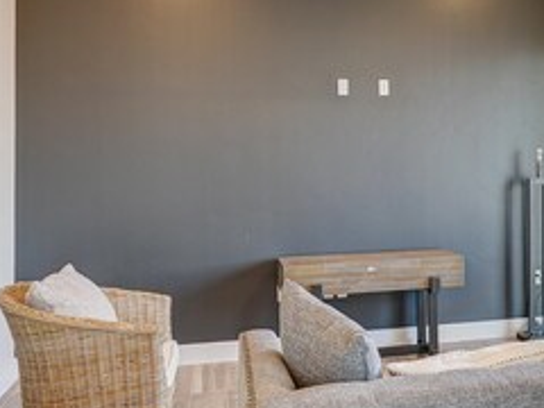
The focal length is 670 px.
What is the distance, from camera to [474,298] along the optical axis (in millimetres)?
4747

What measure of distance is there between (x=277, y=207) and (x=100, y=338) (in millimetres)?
1870

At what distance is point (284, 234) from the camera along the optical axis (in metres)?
4.60

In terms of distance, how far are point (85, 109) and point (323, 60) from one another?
5.02 ft

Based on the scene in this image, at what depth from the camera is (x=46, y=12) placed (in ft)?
14.6

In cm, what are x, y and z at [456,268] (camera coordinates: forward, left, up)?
(426, -121, -42)

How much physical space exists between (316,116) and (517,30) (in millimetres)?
1661

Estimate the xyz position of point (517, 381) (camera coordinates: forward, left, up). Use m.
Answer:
(1.69, -0.64, -0.47)

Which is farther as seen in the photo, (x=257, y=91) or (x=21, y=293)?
(x=257, y=91)

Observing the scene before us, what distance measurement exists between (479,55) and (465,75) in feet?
0.62

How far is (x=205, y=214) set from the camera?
15.0 feet

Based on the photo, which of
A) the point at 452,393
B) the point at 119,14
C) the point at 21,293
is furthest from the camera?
the point at 119,14

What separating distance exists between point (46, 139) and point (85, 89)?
14.9 inches

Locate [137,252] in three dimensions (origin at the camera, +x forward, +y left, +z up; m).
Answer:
(4.56, 0.80, -0.29)

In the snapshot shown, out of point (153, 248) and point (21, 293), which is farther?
point (153, 248)

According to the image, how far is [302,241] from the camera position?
4610 millimetres

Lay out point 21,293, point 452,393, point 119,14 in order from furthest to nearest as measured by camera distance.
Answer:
point 119,14 → point 21,293 → point 452,393

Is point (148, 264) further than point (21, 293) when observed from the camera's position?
Yes

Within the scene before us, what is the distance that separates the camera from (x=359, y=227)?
183 inches

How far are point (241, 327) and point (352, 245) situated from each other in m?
0.90

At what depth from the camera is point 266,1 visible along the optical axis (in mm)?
4518

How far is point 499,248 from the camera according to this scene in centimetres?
474

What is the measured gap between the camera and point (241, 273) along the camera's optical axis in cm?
460
